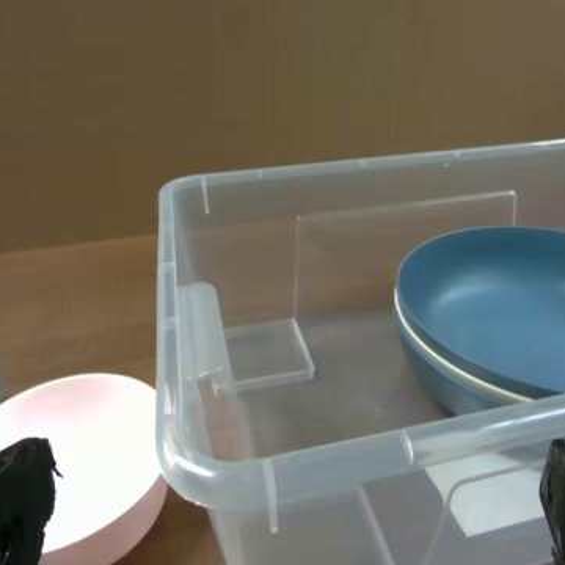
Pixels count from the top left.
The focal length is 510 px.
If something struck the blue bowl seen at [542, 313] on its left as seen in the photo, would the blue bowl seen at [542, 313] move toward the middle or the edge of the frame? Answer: the edge
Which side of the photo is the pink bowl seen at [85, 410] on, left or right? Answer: left
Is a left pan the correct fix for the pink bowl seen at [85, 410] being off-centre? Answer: yes
